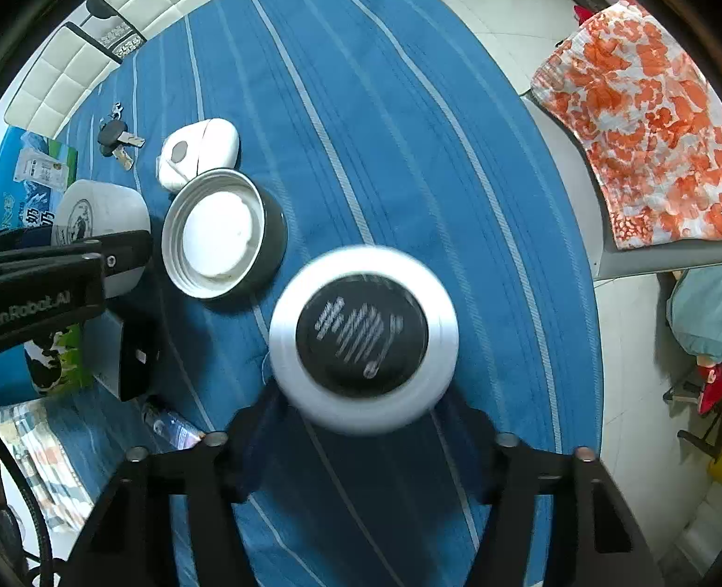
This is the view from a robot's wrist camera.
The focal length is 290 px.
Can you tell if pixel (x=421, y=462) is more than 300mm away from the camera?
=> nope
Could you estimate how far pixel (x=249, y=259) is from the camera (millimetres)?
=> 124mm
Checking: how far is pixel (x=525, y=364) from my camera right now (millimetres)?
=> 131mm
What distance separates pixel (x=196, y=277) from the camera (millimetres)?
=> 127mm
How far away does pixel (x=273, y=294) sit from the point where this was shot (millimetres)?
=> 144mm
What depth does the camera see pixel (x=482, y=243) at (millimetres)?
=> 132mm
